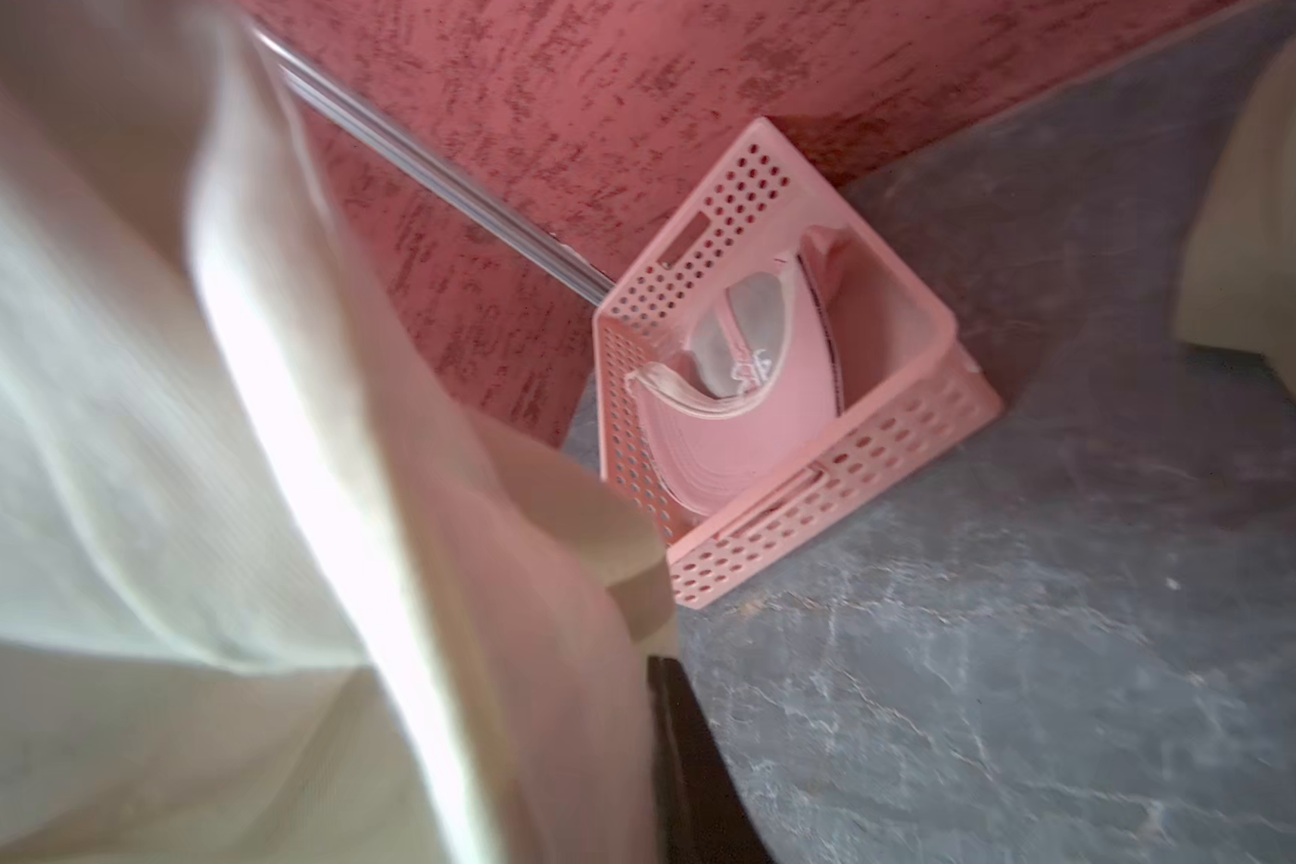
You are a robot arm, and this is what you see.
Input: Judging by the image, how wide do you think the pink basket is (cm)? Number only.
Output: 26.0
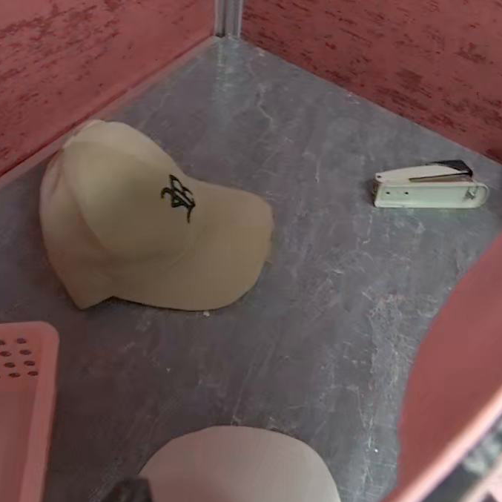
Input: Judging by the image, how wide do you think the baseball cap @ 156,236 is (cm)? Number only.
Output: 15.6
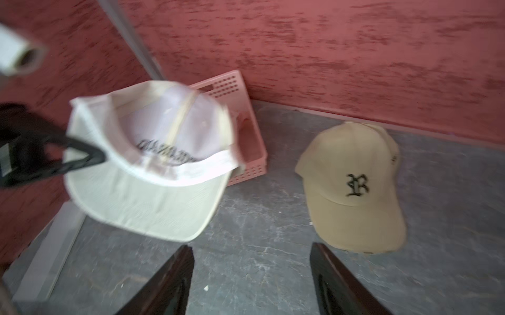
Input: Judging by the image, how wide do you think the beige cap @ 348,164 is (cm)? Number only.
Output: 18.2
